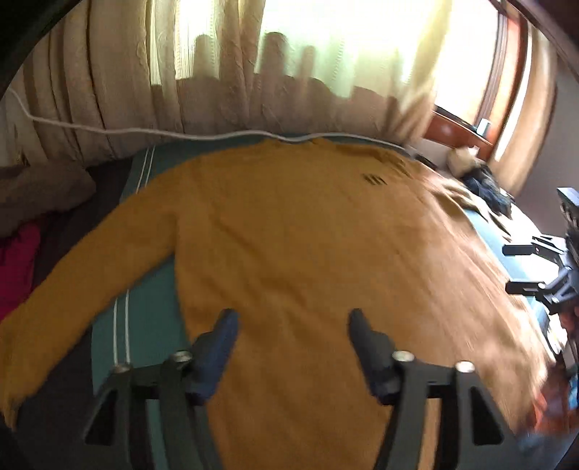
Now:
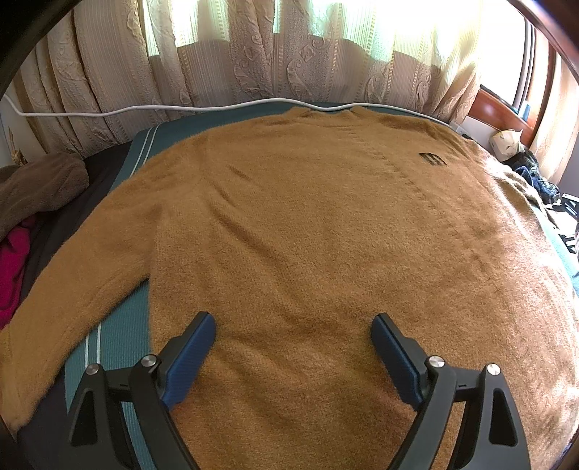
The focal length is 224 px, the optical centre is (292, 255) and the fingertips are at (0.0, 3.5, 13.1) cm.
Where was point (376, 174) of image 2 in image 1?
[331, 193]
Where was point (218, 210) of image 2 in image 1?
[218, 221]
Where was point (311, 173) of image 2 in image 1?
[283, 193]
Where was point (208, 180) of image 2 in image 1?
[207, 197]
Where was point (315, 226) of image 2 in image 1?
[290, 233]
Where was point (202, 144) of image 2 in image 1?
[198, 168]
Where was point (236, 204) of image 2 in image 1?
[231, 216]
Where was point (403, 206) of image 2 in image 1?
[351, 217]
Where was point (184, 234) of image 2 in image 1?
[194, 238]
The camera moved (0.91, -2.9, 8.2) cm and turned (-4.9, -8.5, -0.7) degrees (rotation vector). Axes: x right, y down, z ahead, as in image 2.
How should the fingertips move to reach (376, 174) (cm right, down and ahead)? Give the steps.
In image 1: (331, 193)
Lens distortion: too large to triangulate
Estimated depth ≈ 20.4 cm
Right of the camera ≈ 8.5 cm
Down from the camera ≈ -8.1 cm
From the fingertips = (right, down, depth) - fingertips = (8.5, -8.1, 20.4) - (0.0, 3.5, 13.1) = (8.5, -11.6, 7.3) cm
If I closed now, would that point be between the fingertips? no
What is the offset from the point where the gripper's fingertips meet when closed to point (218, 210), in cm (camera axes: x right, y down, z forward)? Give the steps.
In image 1: (218, 221)
Lens distortion: small
Without the rotation = (218, 221) rotated by (4.9, 8.5, 0.7) degrees = (253, 202)
Shift in x = 253 - 218 = 35 px
Pixels from centre = 253 - 292 = -39 px
Depth = (focal length * move right - pixels from centre * move ahead) / shift = (224 * 0.91 - (-39) * 8.2) / 35 = (203.84 - (-319.8)) / 35 = 523.64 / 35 = 15.0 cm
Right of the camera ≈ -5.2 cm
Down from the camera ≈ -3.1 cm
From the fingertips = (right, down, depth) - fingertips = (-5.2, -3.1, 15.0) - (0.0, 3.5, 13.1) = (-5.2, -6.6, 1.9) cm
If I closed now, would that point be between the fingertips? no
